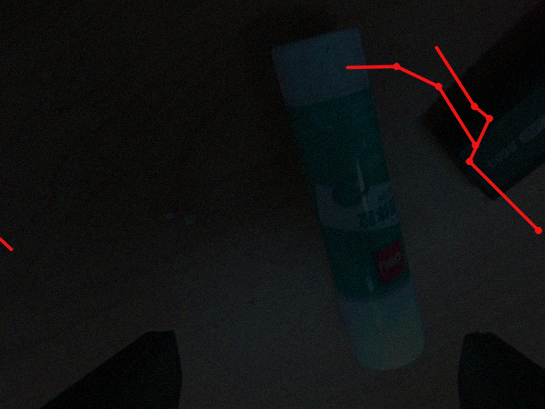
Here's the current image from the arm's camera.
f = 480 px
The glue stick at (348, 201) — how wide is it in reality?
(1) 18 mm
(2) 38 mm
1

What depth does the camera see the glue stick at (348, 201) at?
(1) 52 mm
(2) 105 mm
2

